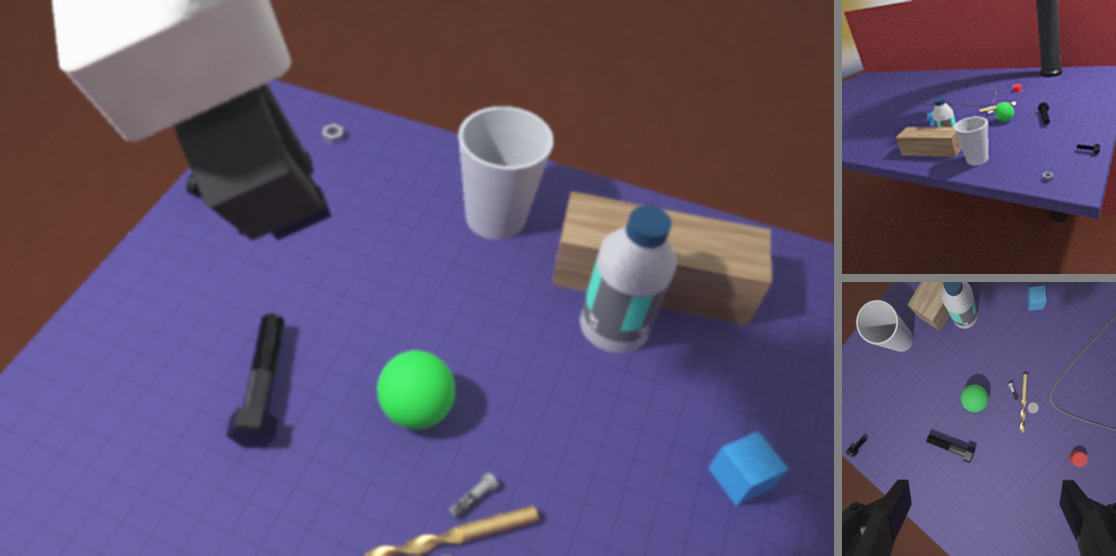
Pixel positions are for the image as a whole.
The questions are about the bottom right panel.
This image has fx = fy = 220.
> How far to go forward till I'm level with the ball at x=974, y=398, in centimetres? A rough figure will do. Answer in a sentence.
To be level with the ball at x=974, y=398, the gripper must still advance 29 cm.
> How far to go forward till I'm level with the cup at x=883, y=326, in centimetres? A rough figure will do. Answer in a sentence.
To be level with the cup at x=883, y=326, the gripper must still advance 37 cm.
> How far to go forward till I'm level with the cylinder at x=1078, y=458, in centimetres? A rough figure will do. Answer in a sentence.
To be level with the cylinder at x=1078, y=458, the gripper must still advance 28 cm.
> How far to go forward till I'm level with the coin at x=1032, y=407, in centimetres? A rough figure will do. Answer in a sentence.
To be level with the coin at x=1032, y=407, the gripper must still advance 33 cm.
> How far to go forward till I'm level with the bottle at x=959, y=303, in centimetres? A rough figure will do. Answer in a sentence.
To be level with the bottle at x=959, y=303, the gripper must still advance 30 cm.
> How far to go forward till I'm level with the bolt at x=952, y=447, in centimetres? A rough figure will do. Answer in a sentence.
To be level with the bolt at x=952, y=447, the gripper must still advance 30 cm.
